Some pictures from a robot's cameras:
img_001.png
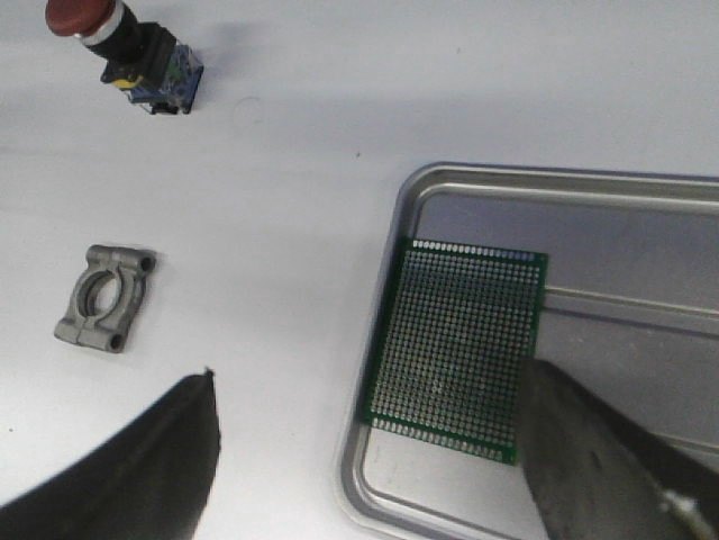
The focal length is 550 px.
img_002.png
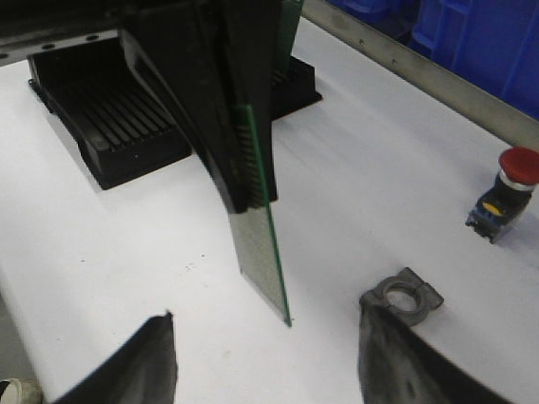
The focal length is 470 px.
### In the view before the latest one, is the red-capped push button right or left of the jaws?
left

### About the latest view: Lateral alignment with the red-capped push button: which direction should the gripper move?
right

